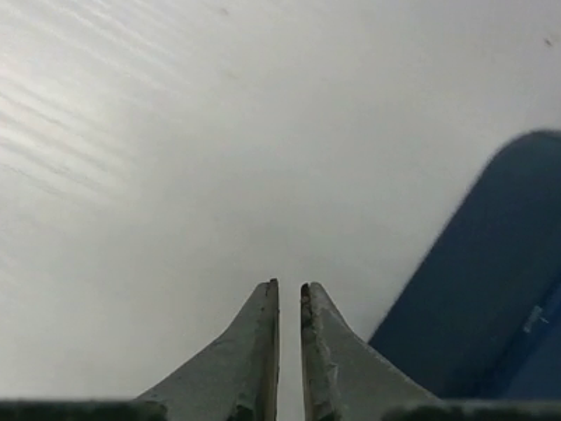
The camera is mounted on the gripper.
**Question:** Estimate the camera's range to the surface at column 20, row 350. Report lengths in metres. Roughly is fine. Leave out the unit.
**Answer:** 0.18

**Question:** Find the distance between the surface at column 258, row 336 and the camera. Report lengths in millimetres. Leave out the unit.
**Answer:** 106

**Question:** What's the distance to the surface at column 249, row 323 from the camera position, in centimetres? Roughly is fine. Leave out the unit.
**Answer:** 11

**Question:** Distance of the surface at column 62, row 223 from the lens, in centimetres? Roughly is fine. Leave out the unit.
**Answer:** 17

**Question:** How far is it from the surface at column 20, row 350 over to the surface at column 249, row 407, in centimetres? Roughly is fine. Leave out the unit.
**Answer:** 12

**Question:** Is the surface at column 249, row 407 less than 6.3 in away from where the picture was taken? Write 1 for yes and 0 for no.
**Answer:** 1

